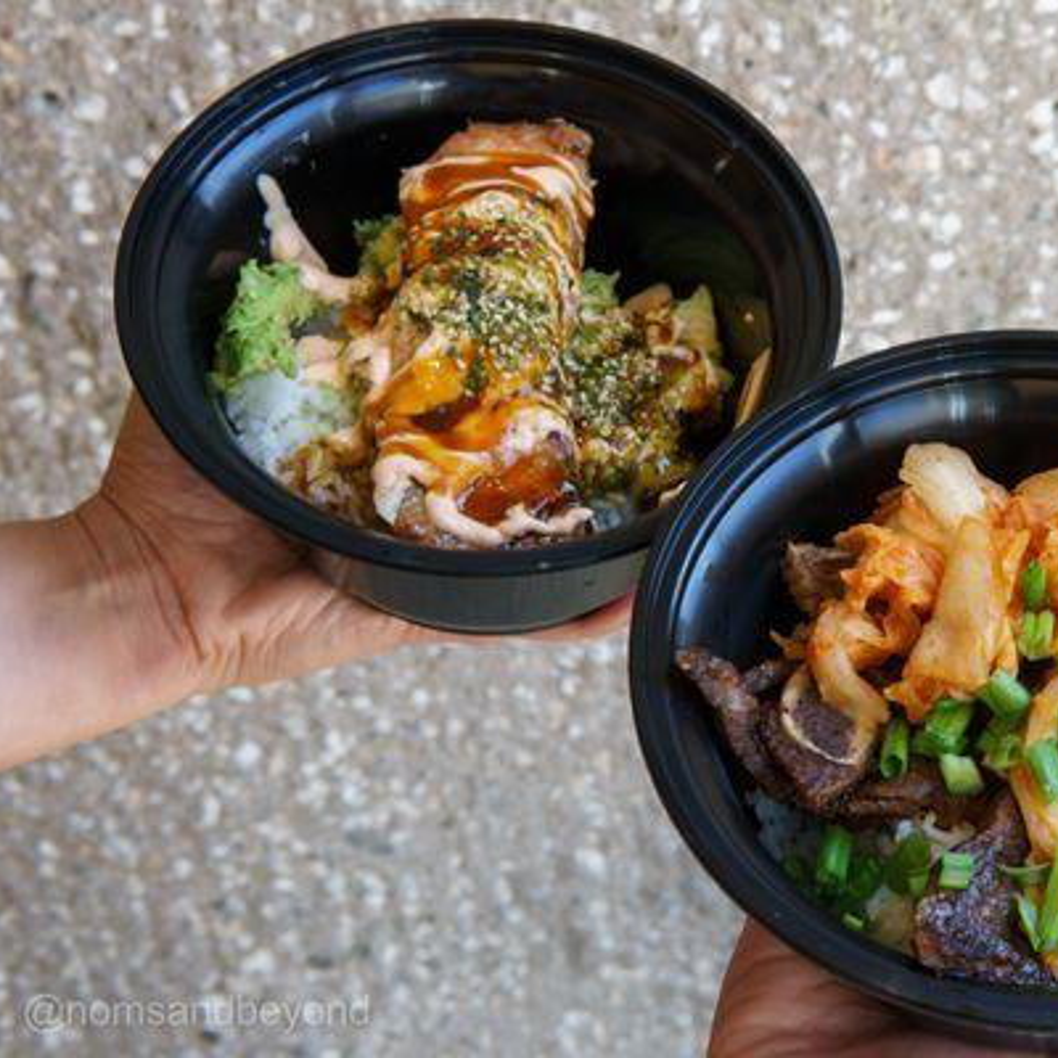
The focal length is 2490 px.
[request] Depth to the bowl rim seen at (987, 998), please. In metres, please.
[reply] about 0.503 m
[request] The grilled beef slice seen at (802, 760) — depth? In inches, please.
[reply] about 21.4 in
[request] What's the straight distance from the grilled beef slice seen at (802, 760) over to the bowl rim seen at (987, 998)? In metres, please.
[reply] about 0.070 m
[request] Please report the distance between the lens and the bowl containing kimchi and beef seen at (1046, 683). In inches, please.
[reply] about 21.7 in
